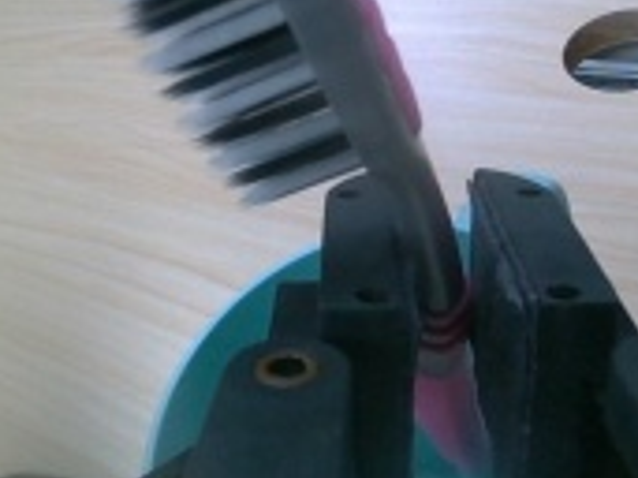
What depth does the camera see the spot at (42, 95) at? Roughly 0.463 m
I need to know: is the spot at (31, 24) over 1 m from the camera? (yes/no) No
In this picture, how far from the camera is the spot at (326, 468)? Roughly 0.059 m
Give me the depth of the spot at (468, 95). Roughly 0.336 m
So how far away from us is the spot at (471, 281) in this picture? Roughly 0.097 m
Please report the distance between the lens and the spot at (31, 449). Roughly 0.302 m
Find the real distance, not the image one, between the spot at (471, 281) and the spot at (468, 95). Roughly 0.252 m
